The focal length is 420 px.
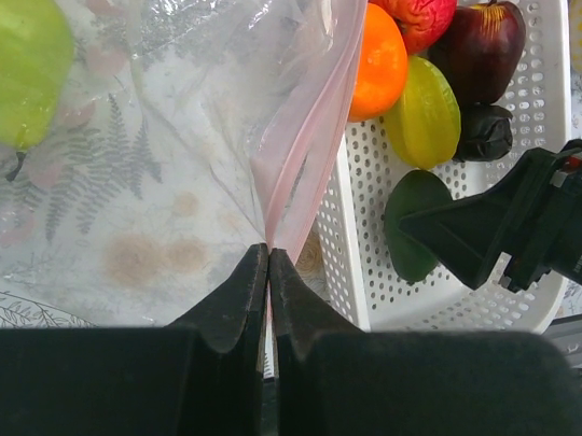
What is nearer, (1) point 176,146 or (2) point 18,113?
(2) point 18,113

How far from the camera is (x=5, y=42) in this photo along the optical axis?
21.9cm

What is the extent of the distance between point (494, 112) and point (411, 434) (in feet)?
1.324

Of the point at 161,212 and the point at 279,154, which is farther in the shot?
the point at 161,212

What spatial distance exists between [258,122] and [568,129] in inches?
10.66

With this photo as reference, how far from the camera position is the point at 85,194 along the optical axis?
0.938 feet

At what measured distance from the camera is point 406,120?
0.341 metres

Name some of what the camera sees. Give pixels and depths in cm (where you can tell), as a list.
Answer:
- small dark fruit [485,134]: 37.7 cm
- green pear [1,46]: 21.8 cm
- pale pink zipper [313,127]
- clear zip-top bag [205,74]

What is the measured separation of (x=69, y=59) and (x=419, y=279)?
316mm

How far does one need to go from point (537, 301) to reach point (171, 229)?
0.344 meters

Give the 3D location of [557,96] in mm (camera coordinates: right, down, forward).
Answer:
(231, -105, 370)

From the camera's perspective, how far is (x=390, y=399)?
3.1cm

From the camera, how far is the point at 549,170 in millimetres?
248

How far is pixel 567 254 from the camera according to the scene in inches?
10.49

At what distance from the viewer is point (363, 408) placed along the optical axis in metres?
0.031

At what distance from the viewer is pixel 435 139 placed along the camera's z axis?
0.356m

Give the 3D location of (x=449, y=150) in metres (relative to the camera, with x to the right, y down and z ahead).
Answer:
(0.136, -0.058, 0.366)

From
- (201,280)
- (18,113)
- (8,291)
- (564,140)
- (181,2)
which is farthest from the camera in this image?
(564,140)
